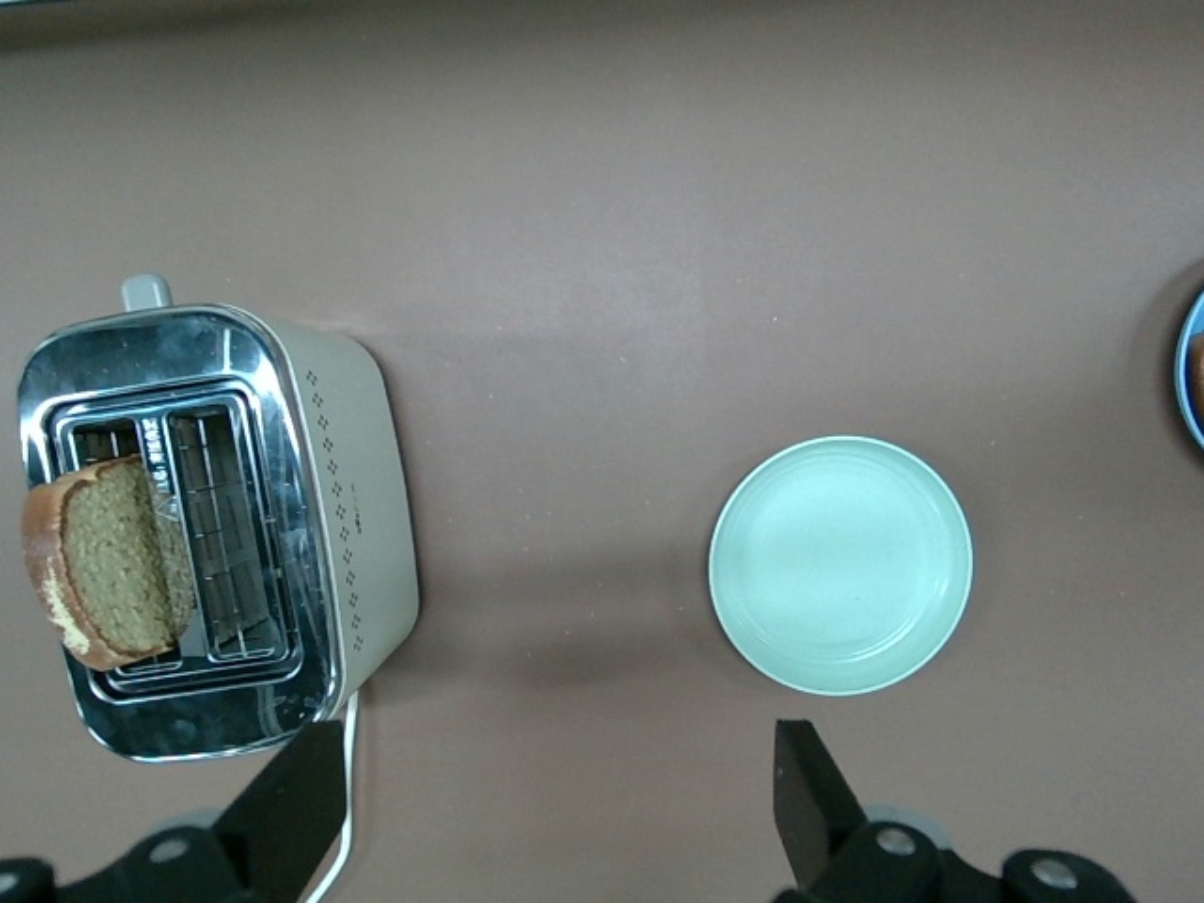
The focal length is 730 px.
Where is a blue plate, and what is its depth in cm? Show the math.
Location: (841, 554)
Edge pixels: (710, 566), (971, 566)
Span in the image = 971 - 710 = 261 px
Physical span ≈ 19.9 cm
Distance = focal length × physical span / span in the image = 730 × 19.9 / 261 = 55.7 cm
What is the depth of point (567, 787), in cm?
58.6
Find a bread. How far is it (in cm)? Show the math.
Location: (106, 559)
Edge pixels: (78, 471), (140, 659)
Span in the image = √((140 - 78)² + (659 - 471)²) = 198 px
Physical span ≈ 10.1 cm
Distance = focal length × physical span / span in the image = 730 × 10.1 / 198 = 37.2 cm
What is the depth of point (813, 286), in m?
0.56
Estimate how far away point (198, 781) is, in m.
0.59
